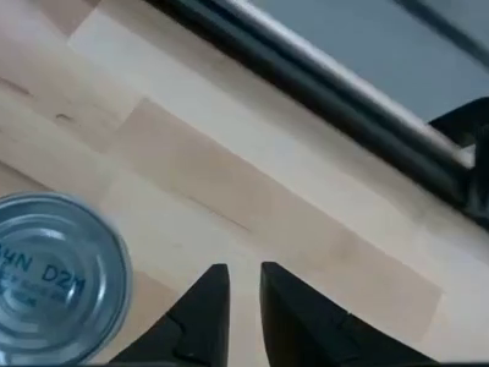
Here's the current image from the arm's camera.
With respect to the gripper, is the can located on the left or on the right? Left.
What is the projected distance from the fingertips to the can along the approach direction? Approximately 6.0 cm.
